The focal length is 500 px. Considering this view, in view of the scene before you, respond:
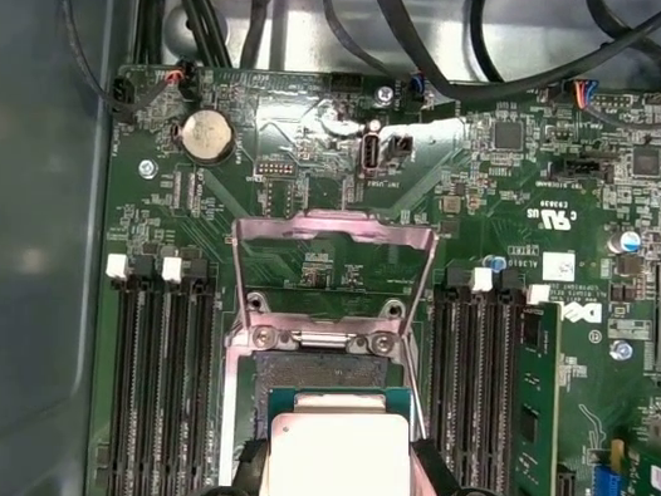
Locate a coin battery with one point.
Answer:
(206, 134)

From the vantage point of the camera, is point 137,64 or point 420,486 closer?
point 420,486

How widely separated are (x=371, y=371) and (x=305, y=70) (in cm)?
13.1

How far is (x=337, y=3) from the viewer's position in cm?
22.1

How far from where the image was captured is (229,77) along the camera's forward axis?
0.668 feet

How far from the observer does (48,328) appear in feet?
0.536

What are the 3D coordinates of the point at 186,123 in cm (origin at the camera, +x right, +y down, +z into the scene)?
(-5.7, -4.9, 19.6)

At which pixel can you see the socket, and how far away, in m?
(314, 372), 0.194 m

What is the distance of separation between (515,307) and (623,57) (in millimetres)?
126

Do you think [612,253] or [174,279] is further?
[612,253]

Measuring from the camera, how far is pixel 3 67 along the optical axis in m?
0.132

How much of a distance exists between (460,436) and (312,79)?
15.5cm

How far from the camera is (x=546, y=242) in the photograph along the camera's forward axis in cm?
20.6

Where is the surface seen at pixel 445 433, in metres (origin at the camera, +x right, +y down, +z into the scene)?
(0.045, 0.074, 0.197)

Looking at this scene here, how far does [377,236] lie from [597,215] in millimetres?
112

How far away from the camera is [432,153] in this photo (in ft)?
0.676

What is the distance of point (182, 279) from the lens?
185mm

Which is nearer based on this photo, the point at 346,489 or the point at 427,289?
the point at 346,489

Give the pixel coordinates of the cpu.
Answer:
[339,479]

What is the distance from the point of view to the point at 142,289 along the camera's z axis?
0.186 m
